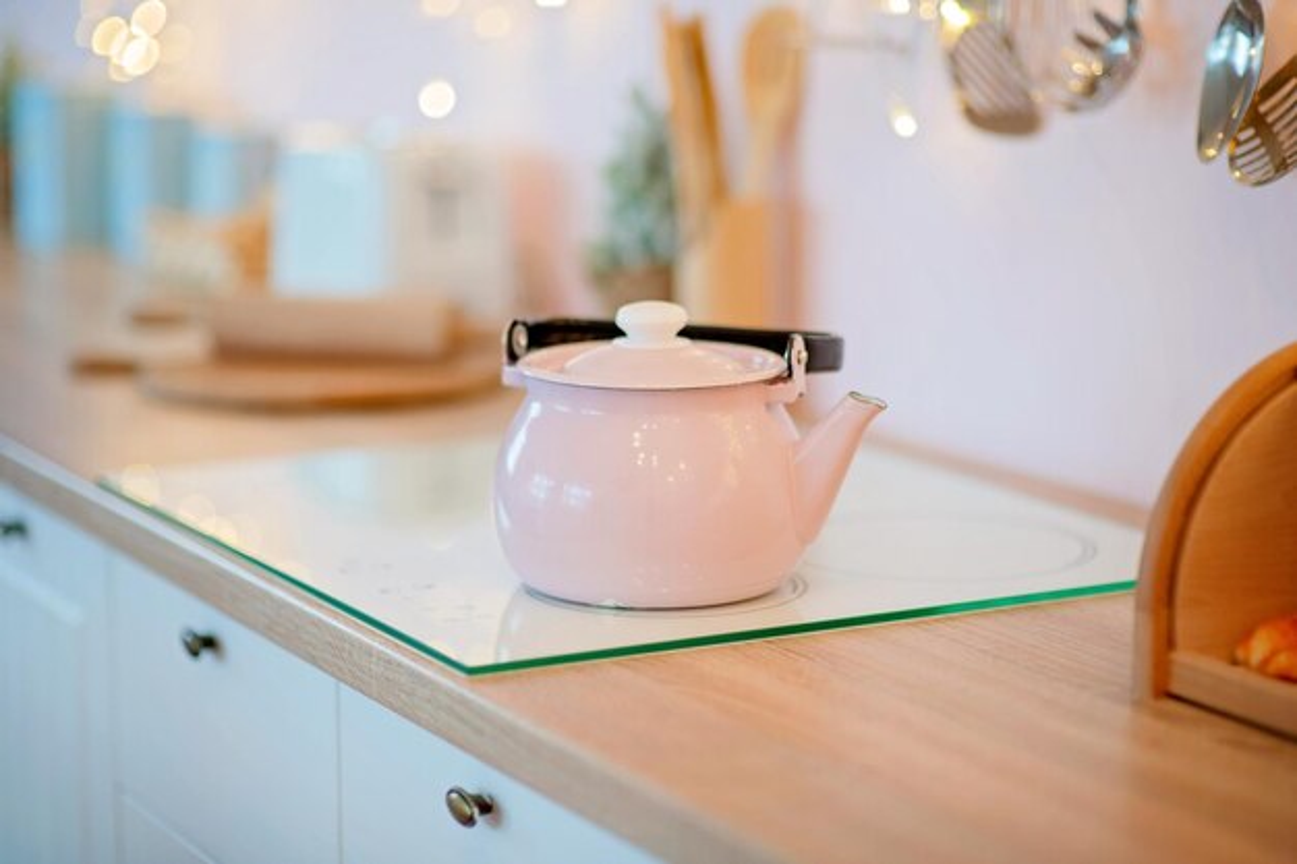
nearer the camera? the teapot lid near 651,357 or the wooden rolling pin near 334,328 the teapot lid
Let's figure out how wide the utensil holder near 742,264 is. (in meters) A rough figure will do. 0.1 m
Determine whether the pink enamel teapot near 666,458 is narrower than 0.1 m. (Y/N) N
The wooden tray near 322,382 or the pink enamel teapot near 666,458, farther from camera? the wooden tray
